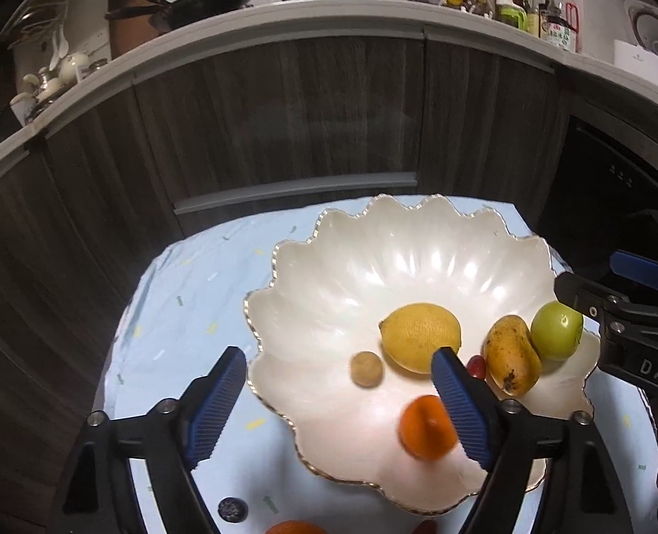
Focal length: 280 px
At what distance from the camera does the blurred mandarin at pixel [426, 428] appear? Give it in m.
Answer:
I'd estimate 0.140 meters.
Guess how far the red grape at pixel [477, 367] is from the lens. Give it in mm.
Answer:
I'd estimate 184 millimeters.
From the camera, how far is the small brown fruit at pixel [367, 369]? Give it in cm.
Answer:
The small brown fruit at pixel [367, 369] sits about 19.2 centimeters away.
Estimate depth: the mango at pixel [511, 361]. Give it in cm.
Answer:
16.6 centimeters, roughly.
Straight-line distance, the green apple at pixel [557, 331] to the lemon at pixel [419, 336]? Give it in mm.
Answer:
Around 109 millimeters, point to point.
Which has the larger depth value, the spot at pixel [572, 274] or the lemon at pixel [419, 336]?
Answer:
Looks like the lemon at pixel [419, 336].
